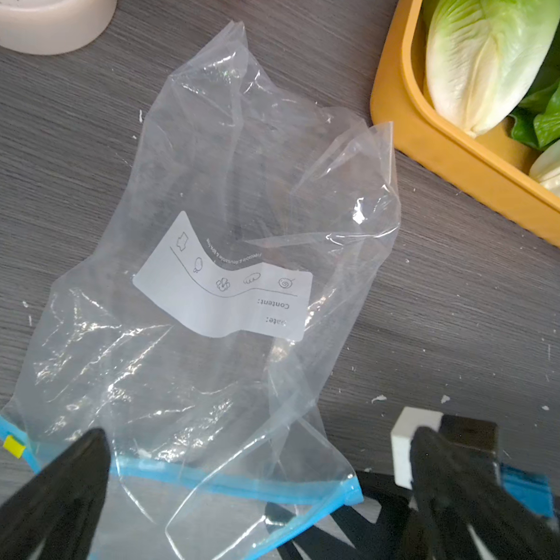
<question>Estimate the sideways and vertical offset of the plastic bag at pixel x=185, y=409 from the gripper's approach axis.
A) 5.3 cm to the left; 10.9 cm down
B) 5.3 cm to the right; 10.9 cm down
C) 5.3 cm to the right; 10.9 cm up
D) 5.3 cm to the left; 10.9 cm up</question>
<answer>A</answer>
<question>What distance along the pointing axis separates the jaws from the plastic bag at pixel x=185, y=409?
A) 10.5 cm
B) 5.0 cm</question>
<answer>A</answer>
